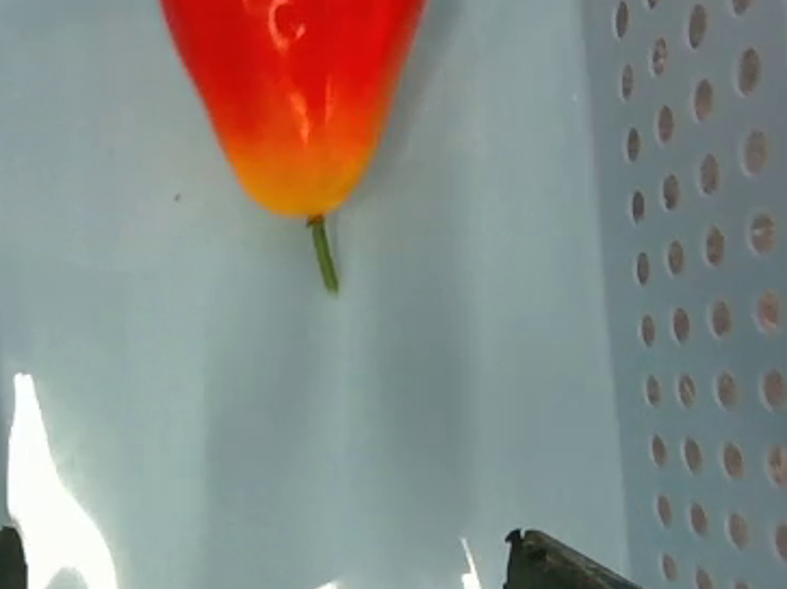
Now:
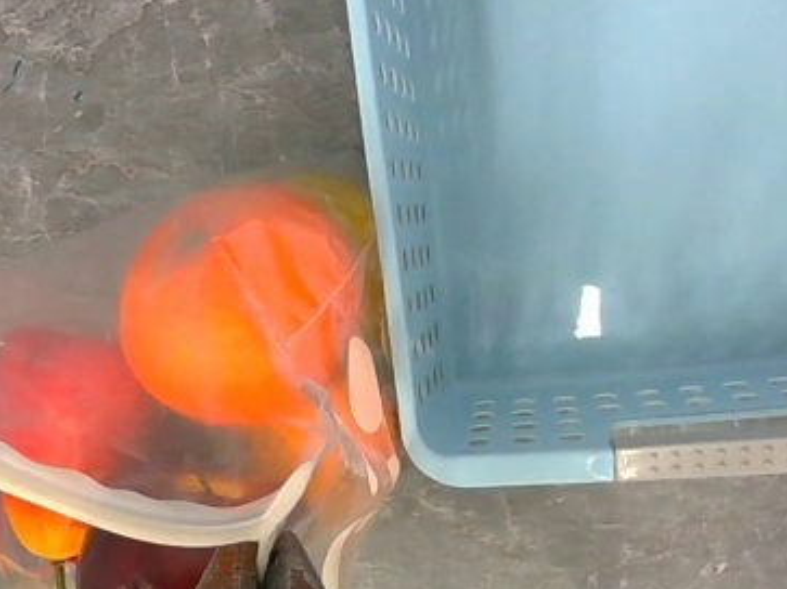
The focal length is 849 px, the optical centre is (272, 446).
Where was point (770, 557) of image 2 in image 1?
out of view
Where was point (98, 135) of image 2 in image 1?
out of view
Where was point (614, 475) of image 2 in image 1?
out of view
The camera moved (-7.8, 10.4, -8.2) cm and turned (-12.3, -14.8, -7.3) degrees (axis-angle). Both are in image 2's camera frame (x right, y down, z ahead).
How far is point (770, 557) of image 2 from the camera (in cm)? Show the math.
In image 1: out of view, so can't triangulate
Depth by eye ≈ 33.5 cm
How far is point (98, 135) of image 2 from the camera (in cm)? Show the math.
In image 1: out of view, so can't triangulate
Depth by eye ≈ 36.8 cm
